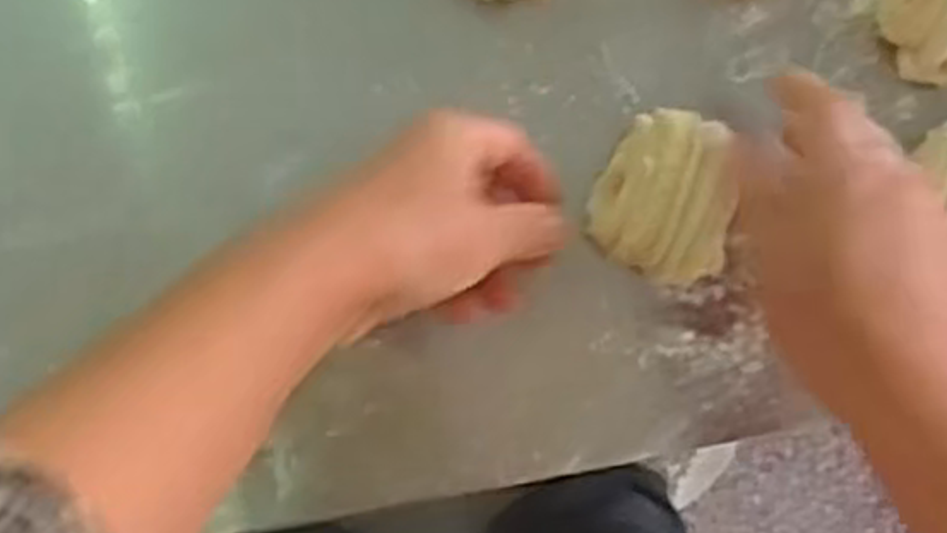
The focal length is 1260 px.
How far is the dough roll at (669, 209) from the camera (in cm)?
53.2
